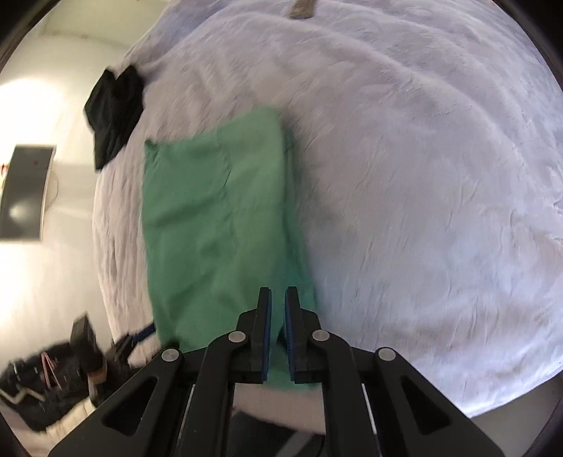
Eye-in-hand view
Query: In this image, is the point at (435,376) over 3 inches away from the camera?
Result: Yes.
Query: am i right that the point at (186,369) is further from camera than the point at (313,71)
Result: No.
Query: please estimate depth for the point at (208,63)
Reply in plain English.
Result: 10.2 inches from the camera.
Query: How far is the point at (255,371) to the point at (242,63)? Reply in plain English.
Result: Roughly 12.9 inches in a straight line.
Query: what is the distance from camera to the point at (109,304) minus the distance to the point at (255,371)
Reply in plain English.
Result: The gap is 18.6 inches.
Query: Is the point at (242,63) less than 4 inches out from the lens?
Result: No.
